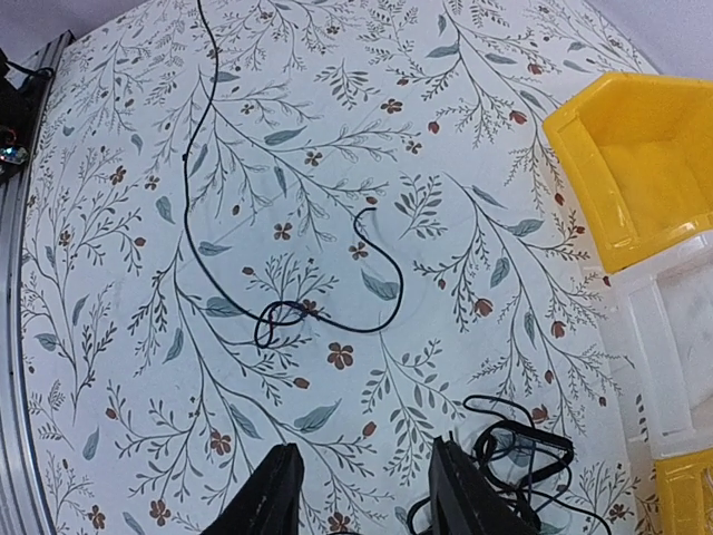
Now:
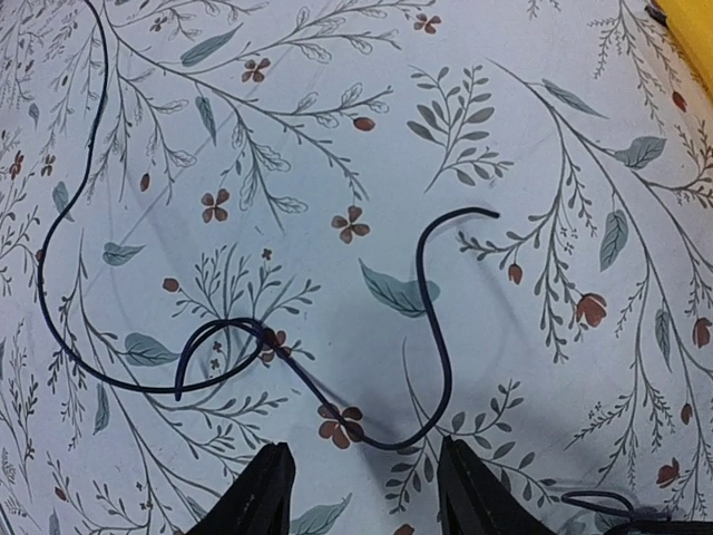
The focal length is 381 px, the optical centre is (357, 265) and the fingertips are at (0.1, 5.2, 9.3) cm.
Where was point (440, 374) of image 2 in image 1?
[397, 331]
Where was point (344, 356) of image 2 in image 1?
[347, 317]
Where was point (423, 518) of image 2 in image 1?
[382, 418]
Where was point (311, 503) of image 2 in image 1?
[315, 405]
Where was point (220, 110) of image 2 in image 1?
[289, 178]
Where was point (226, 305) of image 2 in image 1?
[283, 285]
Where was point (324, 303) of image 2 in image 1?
[340, 289]
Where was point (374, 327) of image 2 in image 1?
[365, 303]
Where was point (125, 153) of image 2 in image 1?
[221, 189]
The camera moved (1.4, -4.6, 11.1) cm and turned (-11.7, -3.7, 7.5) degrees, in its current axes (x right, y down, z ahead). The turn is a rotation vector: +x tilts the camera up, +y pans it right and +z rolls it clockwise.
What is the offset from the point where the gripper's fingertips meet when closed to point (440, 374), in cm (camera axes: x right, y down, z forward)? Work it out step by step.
In image 1: (397, 331)
Lens distortion: small
With the camera's turn undone = (397, 331) rotated by (11.7, 3.7, -7.5) degrees = (425, 246)
Disparity in y = 246 - 374 = -128 px
Pixels from centre = 246 - 265 = -19 px
Depth = (focal length · move down - pixels from centre · move ahead) / disparity = (381 · (-4.6) - (-19) · 11.1) / (-128) = (-1752.6 - (-210.9)) / (-128) = -1541.7 / (-128) = 12.0 cm
Right of the camera ≈ 2.7 cm
Down from the camera ≈ 3.6 cm
From the fingertips = (right, down, depth) - fingertips = (2.7, 3.6, 12.0) - (0.1, 5.2, 9.3) = (2.6, -1.6, 2.7) cm
Between the fingers? no
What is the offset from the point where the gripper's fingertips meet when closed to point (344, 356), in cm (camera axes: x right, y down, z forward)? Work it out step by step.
In image 1: (347, 317)
Lens distortion: small
With the camera's turn undone = (347, 317) rotated by (11.7, 3.7, -7.5) degrees = (373, 238)
Disparity in y = 238 - 356 = -118 px
Pixels from centre = 238 - 265 = -27 px
Depth = (focal length · move down - pixels from centre · move ahead) / disparity = (381 · (-4.6) - (-27) · 11.1) / (-118) = (-1752.6 - (-299.7)) / (-118) = -1452.9 / (-118) = 12.3 cm
Right of the camera = (x - centre x) · depth / focal length = (344 - 357) · 12.3 / 381 = -0.4 cm
Down from the camera = (y - centre y) · depth / focal length = (356 - 265) · 12.3 / 381 = 2.9 cm
From the fingertips = (right, down, depth) - fingertips = (-0.4, 2.9, 12.3) - (0.1, 5.2, 9.3) = (-0.5, -2.3, 3.0) cm
Between the fingers? no
